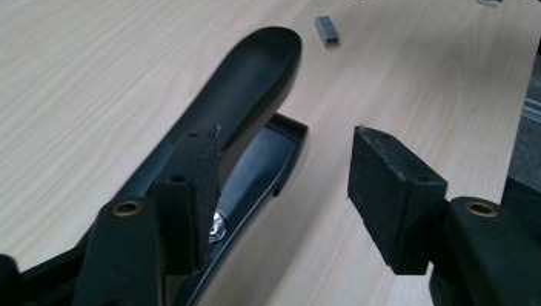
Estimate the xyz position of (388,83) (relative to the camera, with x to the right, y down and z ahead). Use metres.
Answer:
(0.100, -0.059, 0.285)

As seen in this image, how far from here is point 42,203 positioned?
22.3 centimetres

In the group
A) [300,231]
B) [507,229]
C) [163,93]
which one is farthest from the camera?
[163,93]

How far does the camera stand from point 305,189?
9.02 inches

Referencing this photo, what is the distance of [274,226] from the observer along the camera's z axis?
214 mm

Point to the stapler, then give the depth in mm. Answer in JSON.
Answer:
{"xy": [238, 108], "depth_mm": 148}

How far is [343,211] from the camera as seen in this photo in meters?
0.221

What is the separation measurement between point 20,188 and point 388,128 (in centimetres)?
27.2

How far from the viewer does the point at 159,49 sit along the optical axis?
0.311 m

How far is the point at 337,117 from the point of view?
0.264 m

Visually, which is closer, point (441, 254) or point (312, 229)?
point (441, 254)

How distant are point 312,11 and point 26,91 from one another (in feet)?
0.910

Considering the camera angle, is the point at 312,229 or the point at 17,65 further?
the point at 17,65

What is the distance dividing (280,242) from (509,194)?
17.2 centimetres

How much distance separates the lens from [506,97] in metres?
0.277

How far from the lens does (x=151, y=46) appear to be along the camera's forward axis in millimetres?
313

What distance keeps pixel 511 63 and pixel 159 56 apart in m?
0.318

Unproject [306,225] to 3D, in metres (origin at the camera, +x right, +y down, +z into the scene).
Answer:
(0.023, 0.047, 0.215)
